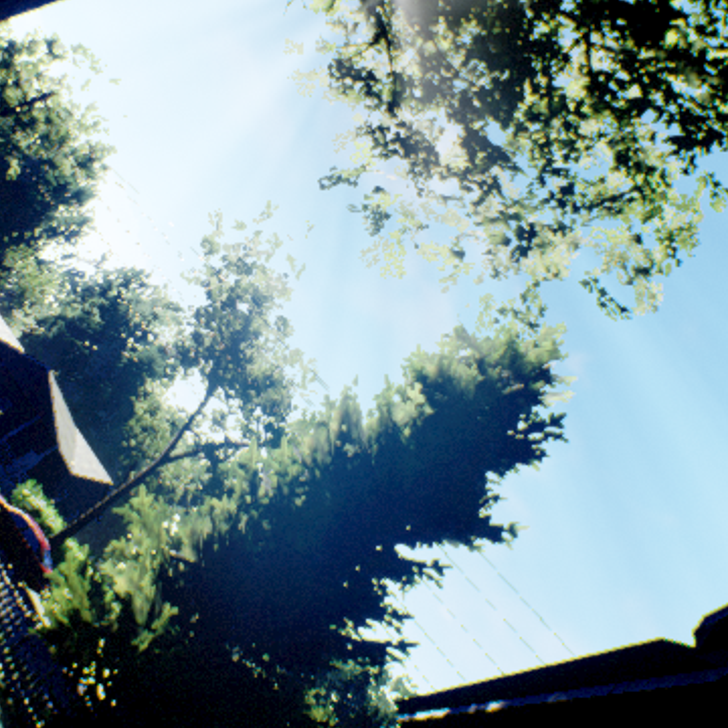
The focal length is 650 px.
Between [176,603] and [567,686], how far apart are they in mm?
13674

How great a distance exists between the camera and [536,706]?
3.57 m

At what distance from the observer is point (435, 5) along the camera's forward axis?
27.2ft

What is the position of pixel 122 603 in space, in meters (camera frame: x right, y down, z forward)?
(-4.59, 4.44, 12.34)

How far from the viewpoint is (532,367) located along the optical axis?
19148 millimetres

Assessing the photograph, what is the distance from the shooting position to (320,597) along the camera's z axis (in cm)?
1462

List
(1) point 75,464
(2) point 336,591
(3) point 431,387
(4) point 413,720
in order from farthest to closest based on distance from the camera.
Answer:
(1) point 75,464, (3) point 431,387, (2) point 336,591, (4) point 413,720

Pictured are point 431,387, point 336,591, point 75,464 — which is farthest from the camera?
point 75,464

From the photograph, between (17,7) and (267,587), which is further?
(267,587)

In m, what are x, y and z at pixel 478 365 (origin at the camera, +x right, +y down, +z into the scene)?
(3.01, -0.10, 18.46)

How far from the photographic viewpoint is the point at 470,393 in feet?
56.1

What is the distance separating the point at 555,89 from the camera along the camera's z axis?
821cm

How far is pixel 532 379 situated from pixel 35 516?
1047 inches

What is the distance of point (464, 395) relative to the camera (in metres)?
17.3

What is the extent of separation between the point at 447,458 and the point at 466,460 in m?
1.03

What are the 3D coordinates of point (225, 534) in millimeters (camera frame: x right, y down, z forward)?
(-3122, 3682, 14586)

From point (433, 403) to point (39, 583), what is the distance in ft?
62.5

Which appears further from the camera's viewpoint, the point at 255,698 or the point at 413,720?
the point at 255,698

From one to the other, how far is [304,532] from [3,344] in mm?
37405

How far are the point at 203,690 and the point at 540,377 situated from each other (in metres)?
11.5

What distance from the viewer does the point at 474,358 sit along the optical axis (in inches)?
730

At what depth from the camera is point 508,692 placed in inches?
156

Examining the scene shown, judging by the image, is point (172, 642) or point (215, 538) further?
point (215, 538)
